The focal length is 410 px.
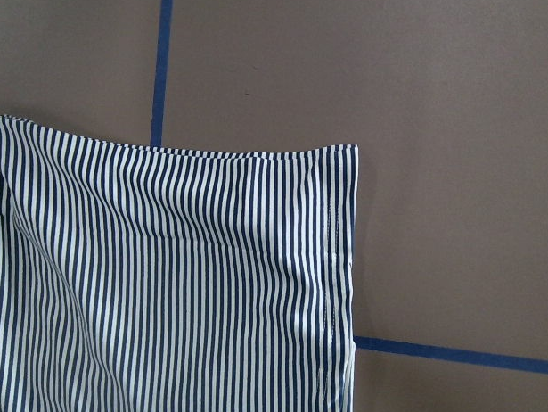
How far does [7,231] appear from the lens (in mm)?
359

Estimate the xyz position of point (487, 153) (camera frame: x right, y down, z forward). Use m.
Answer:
(0.158, -0.038, 0.303)

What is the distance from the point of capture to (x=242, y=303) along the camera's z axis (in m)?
0.326

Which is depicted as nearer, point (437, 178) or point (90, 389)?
point (437, 178)

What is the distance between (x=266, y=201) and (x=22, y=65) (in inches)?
9.77

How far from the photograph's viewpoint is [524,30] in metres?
0.299

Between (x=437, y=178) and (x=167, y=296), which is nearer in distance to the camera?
(x=437, y=178)

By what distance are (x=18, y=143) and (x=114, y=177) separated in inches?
3.66

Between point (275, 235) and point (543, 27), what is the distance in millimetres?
248

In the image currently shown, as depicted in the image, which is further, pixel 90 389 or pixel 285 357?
pixel 90 389

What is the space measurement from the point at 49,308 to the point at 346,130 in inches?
11.37

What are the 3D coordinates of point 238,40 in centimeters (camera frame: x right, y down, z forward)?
(-2.8, -13.2, 33.0)

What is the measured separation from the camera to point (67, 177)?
34.3cm

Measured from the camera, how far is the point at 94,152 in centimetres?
33.9

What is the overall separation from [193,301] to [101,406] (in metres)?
0.121

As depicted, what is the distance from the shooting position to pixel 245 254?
0.319 m

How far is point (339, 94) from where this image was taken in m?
0.318

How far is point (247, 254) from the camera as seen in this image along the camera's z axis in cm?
31.9

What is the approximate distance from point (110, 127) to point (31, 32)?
11.2 centimetres

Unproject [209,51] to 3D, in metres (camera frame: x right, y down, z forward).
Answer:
(-0.052, -0.125, 0.333)

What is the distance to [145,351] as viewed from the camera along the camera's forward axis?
0.336 meters
